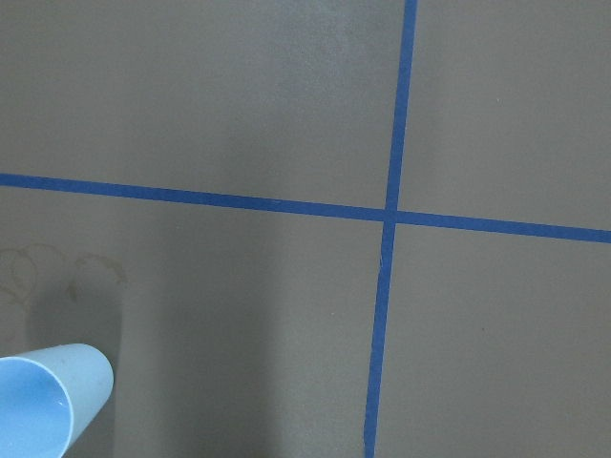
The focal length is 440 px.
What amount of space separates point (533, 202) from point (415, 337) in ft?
0.475

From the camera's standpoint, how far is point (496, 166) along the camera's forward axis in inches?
14.07

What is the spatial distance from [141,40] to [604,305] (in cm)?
43.4

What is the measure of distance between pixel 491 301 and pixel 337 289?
125 mm

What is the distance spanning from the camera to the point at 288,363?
1.164 ft

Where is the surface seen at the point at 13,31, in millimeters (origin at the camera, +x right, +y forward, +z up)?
(-239, 359, 161)

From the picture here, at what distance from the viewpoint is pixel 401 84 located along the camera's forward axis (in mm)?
358

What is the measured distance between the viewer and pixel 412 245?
0.356m

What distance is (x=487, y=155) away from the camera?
0.357 m

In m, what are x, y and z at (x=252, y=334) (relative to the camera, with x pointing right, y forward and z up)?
(-0.043, 0.355, -0.086)

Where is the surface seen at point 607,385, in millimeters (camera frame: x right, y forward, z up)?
(245, 355, -129)

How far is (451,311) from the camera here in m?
0.356

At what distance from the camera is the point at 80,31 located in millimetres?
359

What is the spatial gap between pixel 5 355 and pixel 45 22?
0.274m

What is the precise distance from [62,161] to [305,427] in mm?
292

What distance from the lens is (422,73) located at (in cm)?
35.8

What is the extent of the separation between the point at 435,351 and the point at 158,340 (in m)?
0.224

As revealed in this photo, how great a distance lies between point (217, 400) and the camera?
35.4 cm
